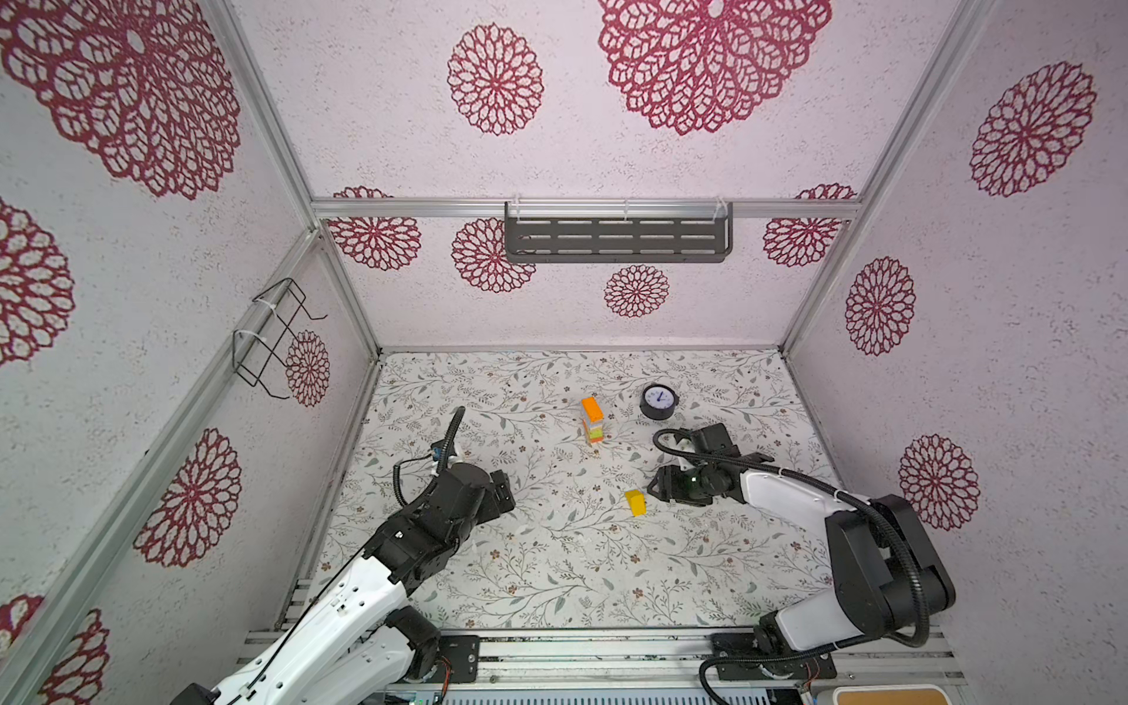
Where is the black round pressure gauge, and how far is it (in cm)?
(659, 401), 109.3 cm
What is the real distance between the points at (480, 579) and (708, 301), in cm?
88.3
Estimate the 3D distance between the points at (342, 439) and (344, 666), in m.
0.658
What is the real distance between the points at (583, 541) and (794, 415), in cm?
62.6
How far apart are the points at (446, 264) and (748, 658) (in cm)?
102.9
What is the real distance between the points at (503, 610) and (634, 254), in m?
0.770
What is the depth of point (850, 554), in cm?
45.8
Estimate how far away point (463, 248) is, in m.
1.042
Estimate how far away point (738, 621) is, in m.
0.799
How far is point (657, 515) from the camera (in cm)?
93.0
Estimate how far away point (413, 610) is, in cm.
69.6
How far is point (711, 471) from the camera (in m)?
0.768
